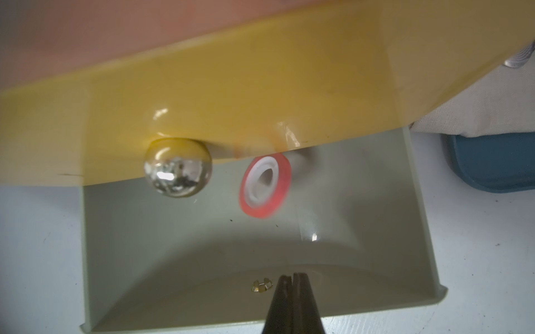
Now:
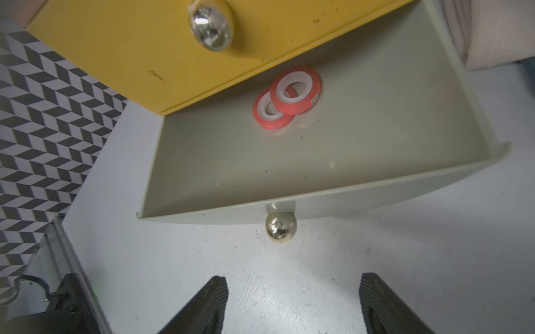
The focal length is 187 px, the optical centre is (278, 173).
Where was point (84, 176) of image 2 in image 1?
out of view
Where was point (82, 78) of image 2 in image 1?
out of view
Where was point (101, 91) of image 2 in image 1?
out of view
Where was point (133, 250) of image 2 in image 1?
[66, 302]
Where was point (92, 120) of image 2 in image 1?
out of view
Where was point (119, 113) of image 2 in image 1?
out of view
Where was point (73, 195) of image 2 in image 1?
out of view
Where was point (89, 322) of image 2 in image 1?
out of view
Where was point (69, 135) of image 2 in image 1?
out of view
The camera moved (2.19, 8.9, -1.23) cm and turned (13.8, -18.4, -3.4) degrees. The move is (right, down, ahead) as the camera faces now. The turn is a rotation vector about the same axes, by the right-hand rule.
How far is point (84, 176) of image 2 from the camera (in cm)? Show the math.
Same point in image 1: out of view, so can't triangulate
Depth ~ 48.2 cm
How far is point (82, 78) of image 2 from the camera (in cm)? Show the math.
Same point in image 1: out of view, so can't triangulate
Depth ~ 43.1 cm
